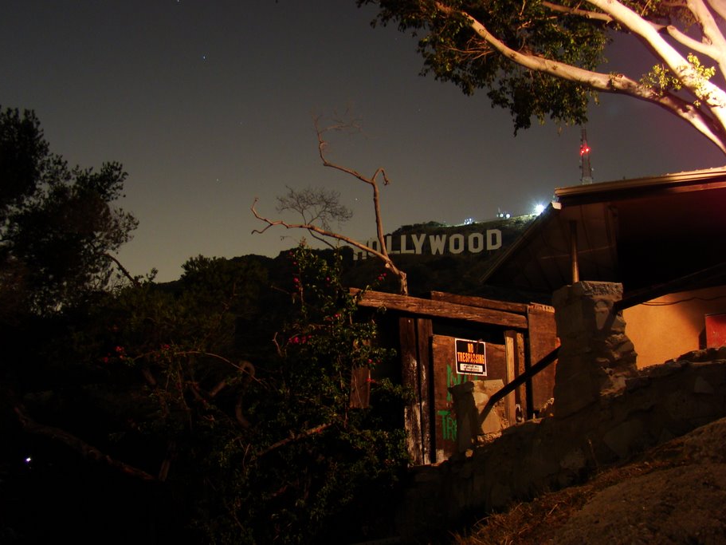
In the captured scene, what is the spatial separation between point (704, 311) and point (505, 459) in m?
6.31

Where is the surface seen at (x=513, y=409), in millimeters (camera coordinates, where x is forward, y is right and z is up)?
(10607, 2263, -2062)

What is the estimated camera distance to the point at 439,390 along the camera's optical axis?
411 inches

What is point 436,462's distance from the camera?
33.2 feet

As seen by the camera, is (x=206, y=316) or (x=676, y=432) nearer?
(x=676, y=432)

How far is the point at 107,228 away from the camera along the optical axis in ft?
66.1

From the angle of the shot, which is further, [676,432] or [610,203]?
[610,203]

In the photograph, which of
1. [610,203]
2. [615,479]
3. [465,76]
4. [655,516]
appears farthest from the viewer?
[465,76]

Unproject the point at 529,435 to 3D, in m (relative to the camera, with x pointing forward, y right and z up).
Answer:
(6.80, 1.60, -1.57)

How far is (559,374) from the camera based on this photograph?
6.54m

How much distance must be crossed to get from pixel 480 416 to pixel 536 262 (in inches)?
236

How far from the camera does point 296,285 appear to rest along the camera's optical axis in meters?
10.1

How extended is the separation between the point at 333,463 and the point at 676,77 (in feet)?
25.0

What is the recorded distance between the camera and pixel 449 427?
10.4 meters

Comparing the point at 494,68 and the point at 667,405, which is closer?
the point at 667,405

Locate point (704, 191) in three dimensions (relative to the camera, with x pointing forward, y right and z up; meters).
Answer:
(10.03, 4.83, 1.15)

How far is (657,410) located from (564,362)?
114 centimetres

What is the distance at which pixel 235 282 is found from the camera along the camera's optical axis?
55.1 feet

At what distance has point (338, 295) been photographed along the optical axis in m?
9.89

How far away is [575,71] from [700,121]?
2.14 metres

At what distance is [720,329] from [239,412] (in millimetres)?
7662

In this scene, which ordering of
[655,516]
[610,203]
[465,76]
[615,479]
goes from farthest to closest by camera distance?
[465,76] > [610,203] > [615,479] > [655,516]

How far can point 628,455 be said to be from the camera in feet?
17.9
